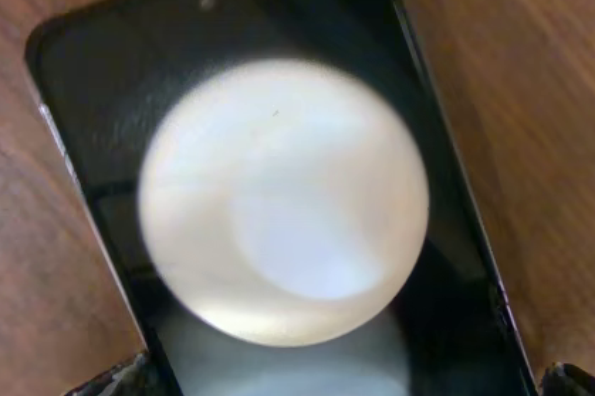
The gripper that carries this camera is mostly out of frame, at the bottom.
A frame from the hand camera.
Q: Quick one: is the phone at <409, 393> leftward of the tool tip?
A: No
